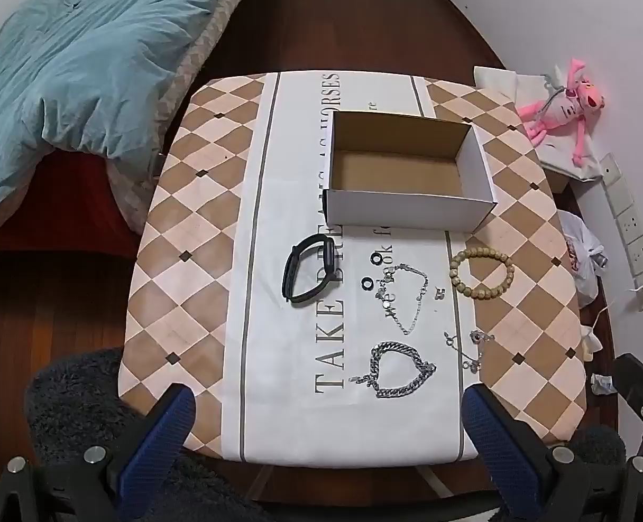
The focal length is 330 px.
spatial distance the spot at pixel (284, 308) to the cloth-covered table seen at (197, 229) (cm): 15.1
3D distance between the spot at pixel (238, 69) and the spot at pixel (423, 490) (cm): 162.7
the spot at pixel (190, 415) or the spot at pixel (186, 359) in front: spot at pixel (190, 415)
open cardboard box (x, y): (409, 207)
